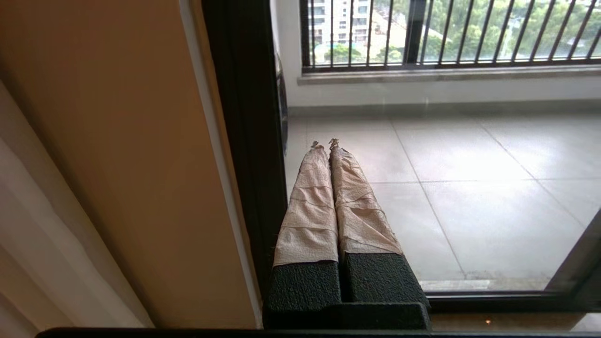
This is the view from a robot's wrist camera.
**Question:** Estimate the distance from the camera to the spot at column 138, row 116. I need it in feet. Just the number.
**Answer:** 1.5

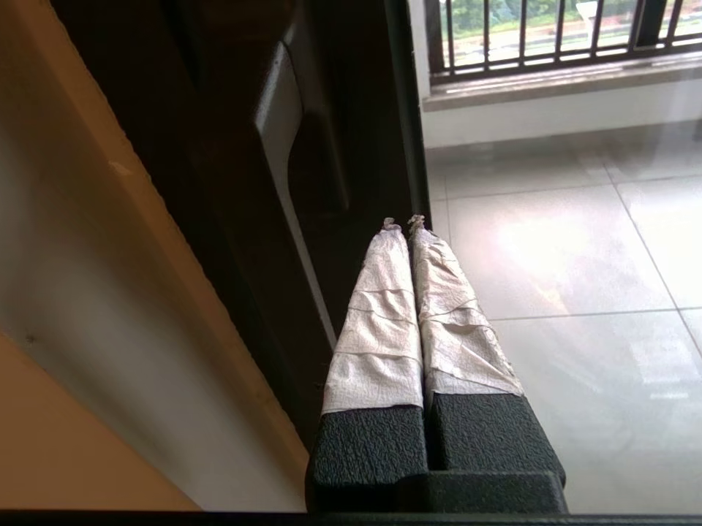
**Question:** Estimate the distance from the camera to the spot at column 659, row 505. I need it in feet. Just the number.
**Answer:** 3.0

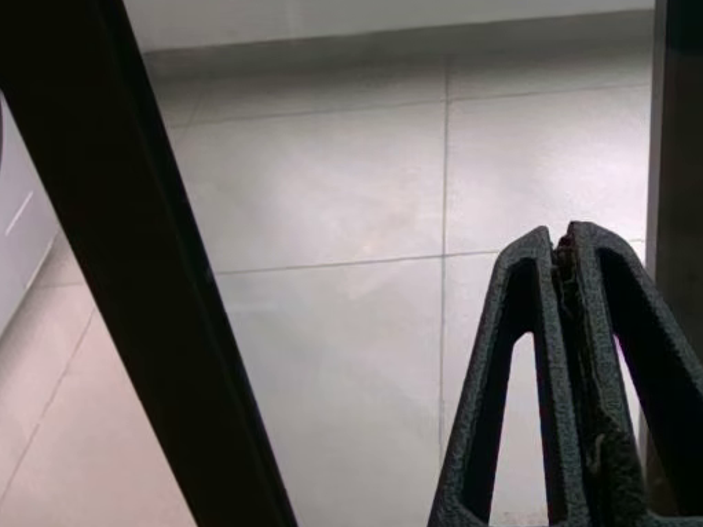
**Question:** Estimate the distance from the camera to the spot at column 28, row 501. I need it in feet. Just the number.
**Answer:** 4.2

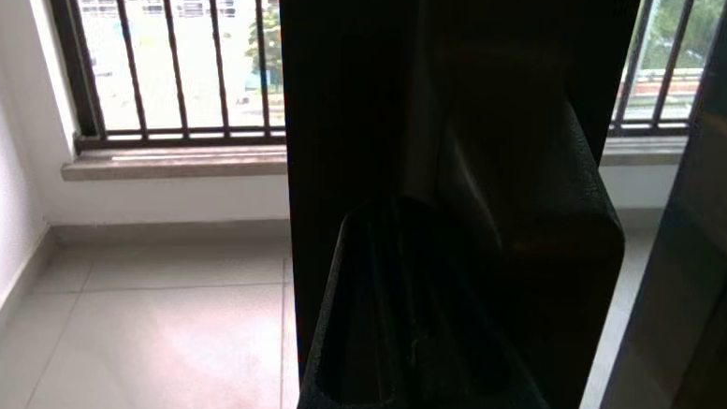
**Question:** Estimate the distance from the camera to the spot at column 42, row 356. I need it in feet. Just the number.
**Answer:** 4.8

